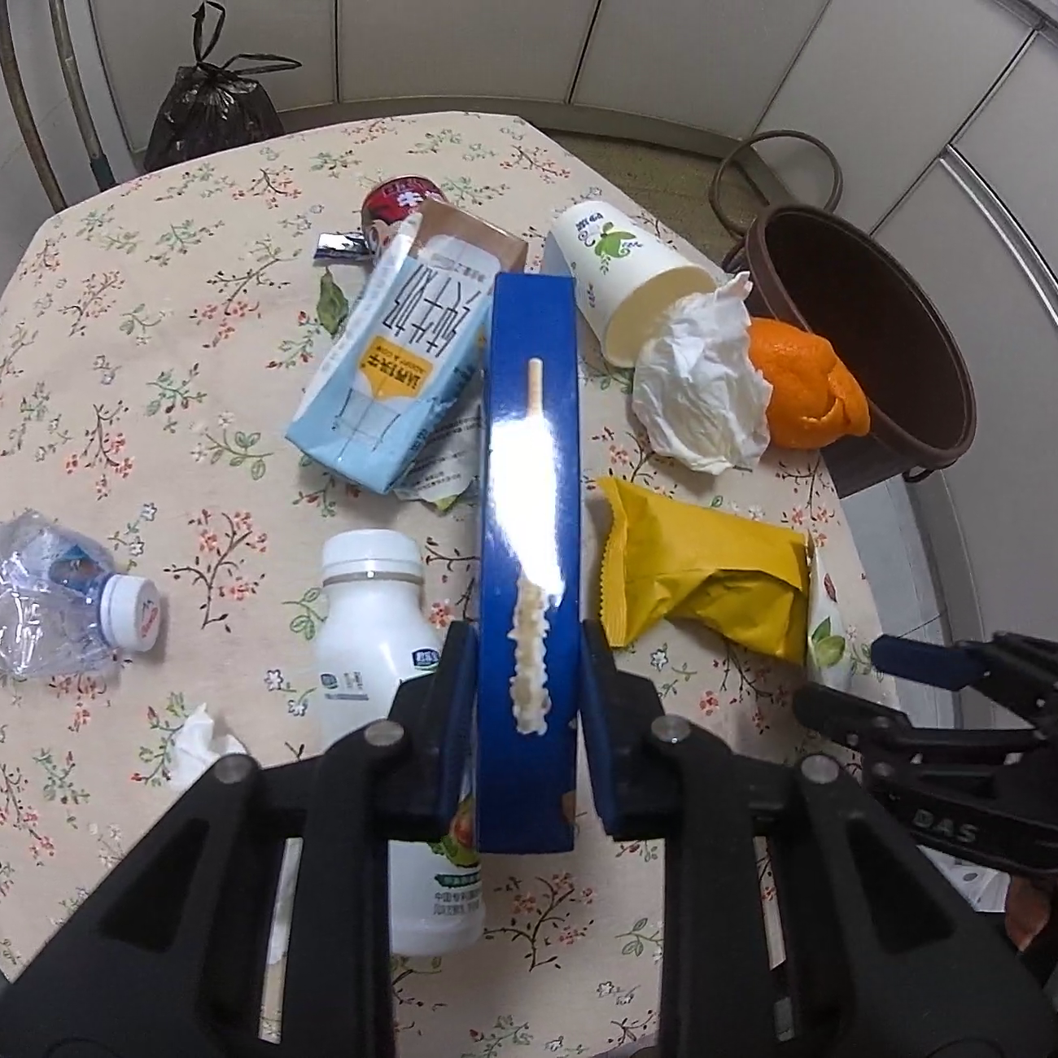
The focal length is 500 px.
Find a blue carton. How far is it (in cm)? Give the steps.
Position in the image: (529, 611)
Edges: (481, 562), (579, 565)
Size in pixels = √((579 - 481)² + (565 - 562)²) = 98 px
Physical size ≈ 2.3 cm
Depth = focal length · physical size / size in pixels = 500 · 2.3 / 98 = 11.7 cm
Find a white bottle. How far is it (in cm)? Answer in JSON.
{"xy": [375, 640], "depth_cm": 16.1}
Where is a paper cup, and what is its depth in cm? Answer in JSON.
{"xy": [628, 277], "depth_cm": 21.1}
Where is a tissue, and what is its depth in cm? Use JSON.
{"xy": [701, 398], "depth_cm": 20.9}
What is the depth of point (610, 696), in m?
0.09
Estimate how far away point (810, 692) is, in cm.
15.8
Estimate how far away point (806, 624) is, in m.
0.18
